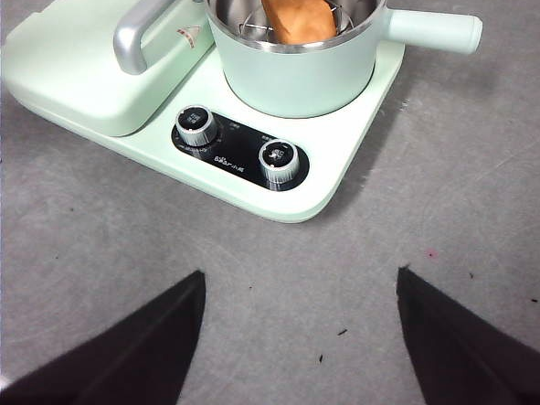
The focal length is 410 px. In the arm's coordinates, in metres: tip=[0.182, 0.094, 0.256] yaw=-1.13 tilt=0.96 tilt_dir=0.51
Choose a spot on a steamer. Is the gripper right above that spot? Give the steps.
Steamer: pixel (301, 68)
Going straight down, the gripper lands at: (326, 393)
Error right in the picture ~ -0.010 m
Error up in the picture ~ 0.217 m
Picture right, in the arm's axes = (cos(yaw), sin(yaw)) = (cos(-1.13), sin(-1.13)) = (0.427, -0.904)
Picture up, in the arm's axes = (-sin(yaw), cos(yaw)) = (0.904, 0.427)
Move = error right * picture right + error up * picture up = -0.010 * (0.427, -0.904) + 0.217 * (0.904, 0.427) = (0.192, 0.102) m
New position = tip + move = (0.182, 0.094) + (0.192, 0.102) = (0.374, 0.196) m
Length of the move = sqrt(0.192**2 + 0.102**2) = 0.217 m
Lined up (within 0.02 m)? 0.217 >= 0.02, so no
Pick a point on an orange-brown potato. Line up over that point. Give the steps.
Orange-brown potato: pixel (294, 10)
Going straight down, the gripper lands at: (326, 393)
Error right in the picture ~ -0.015 m
Error up in the picture ~ 0.268 m
Picture right, in the arm's axes = (cos(yaw), sin(yaw)) = (cos(-1.13), sin(-1.13)) = (0.427, -0.904)
Picture up, in the arm's axes = (-sin(yaw), cos(yaw)) = (0.904, 0.427)
Move = error right * picture right + error up * picture up = -0.015 * (0.427, -0.904) + 0.268 * (0.904, 0.427) = (0.236, 0.128) m
New position = tip + move = (0.182, 0.094) + (0.236, 0.128) = (0.418, 0.222) m
Length of the move = sqrt(0.236**2 + 0.128**2) = 0.268 m
Lined up before the move (within 0.02 m)? 0.268 >= 0.02, so no
